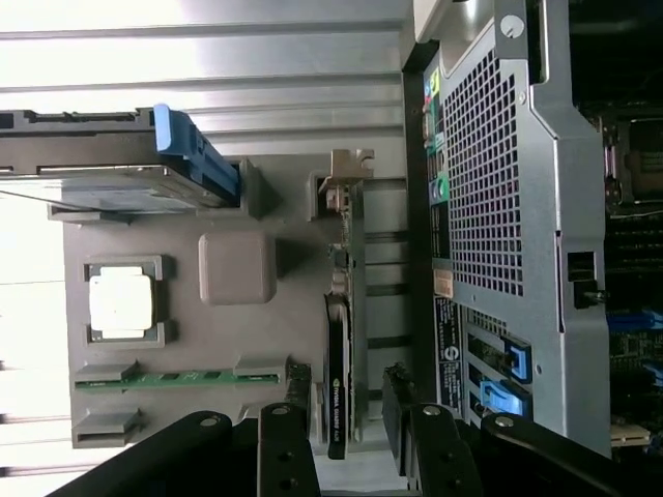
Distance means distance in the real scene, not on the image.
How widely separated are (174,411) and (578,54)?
39.0cm

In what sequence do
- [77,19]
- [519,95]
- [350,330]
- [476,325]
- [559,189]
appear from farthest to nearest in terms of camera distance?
[77,19] > [476,325] > [350,330] > [519,95] > [559,189]

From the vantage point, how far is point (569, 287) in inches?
5.55

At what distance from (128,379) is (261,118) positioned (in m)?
0.21

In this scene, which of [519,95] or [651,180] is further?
[651,180]

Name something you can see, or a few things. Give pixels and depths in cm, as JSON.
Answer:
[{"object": "gpu", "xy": [341, 300], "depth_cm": 23.4}]

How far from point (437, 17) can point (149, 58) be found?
0.686ft

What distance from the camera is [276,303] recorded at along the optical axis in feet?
0.99

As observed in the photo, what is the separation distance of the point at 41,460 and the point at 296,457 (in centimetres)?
32.5

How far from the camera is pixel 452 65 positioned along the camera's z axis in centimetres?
24.4

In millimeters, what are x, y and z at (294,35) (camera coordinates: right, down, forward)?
(-27, -163, 303)

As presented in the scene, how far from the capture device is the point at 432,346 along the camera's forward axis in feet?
0.97

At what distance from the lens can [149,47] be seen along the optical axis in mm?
300

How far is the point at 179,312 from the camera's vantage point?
0.975ft

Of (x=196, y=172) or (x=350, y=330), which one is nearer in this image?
(x=196, y=172)

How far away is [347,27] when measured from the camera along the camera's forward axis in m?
0.30

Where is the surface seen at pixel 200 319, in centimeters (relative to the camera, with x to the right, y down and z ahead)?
(-9.5, 4.8, 29.8)

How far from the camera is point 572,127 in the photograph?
0.470 feet
